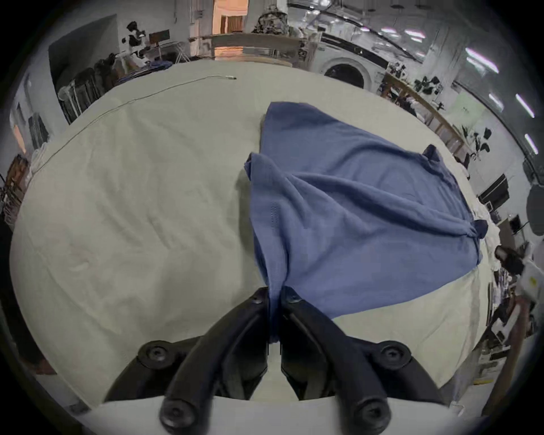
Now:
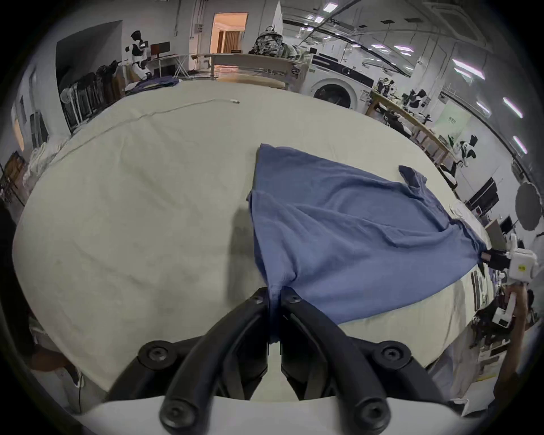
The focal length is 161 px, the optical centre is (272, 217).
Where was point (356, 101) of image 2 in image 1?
[370, 82]
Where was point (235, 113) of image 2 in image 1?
[230, 88]
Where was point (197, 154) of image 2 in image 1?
[173, 140]
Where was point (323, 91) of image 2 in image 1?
[334, 72]
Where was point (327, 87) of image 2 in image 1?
[338, 67]
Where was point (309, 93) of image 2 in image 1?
[319, 72]
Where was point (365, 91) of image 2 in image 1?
[379, 73]
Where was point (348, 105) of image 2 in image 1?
[361, 86]
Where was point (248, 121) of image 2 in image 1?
[245, 96]
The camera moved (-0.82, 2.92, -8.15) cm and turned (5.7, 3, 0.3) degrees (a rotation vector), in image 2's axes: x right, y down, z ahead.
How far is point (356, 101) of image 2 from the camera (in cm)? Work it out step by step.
In image 1: (370, 82)
Lens distortion: too large to triangulate
Depth ≈ 107.9 cm
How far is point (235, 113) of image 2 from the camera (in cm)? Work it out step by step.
In image 1: (230, 88)
Lens distortion: too large to triangulate
Depth ≈ 38.7 cm
